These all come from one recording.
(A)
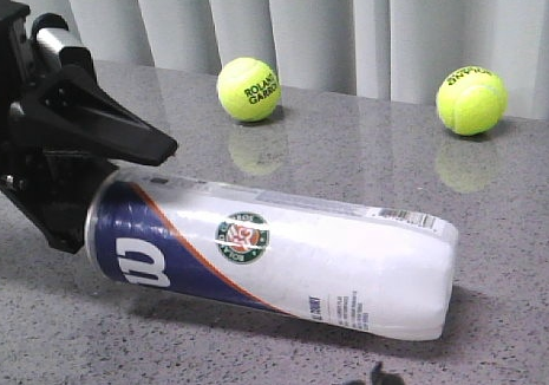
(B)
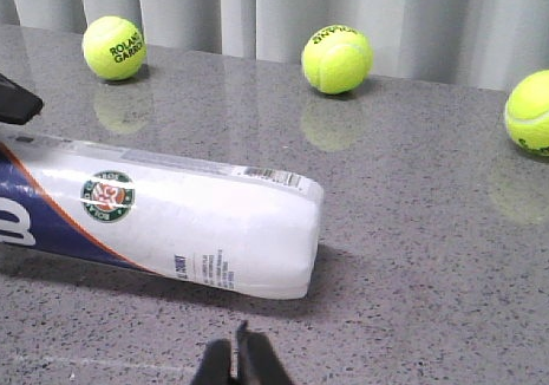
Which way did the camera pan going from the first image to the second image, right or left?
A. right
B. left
A. right
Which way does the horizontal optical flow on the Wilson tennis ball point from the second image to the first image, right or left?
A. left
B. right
B. right
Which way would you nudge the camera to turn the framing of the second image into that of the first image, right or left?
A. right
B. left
B. left
